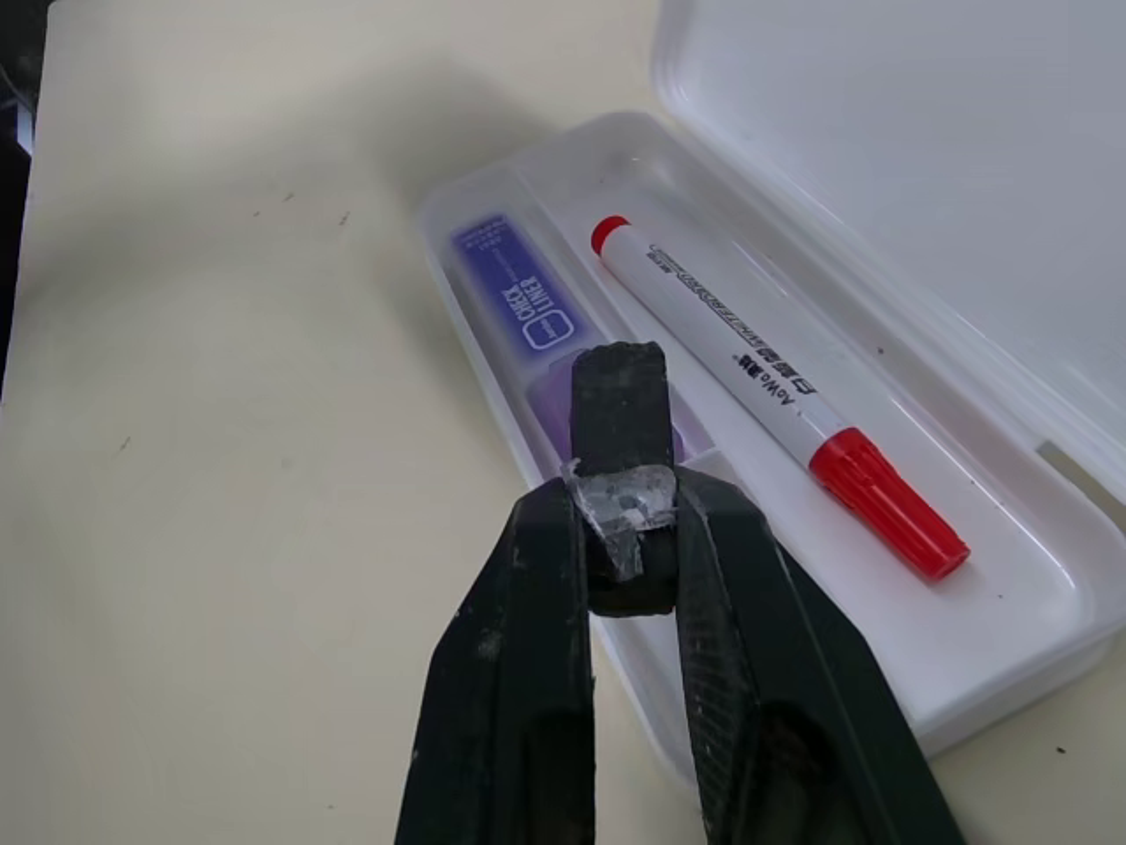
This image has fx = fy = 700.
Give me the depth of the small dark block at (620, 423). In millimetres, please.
approx. 100 mm
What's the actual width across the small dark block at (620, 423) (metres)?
approx. 0.014 m
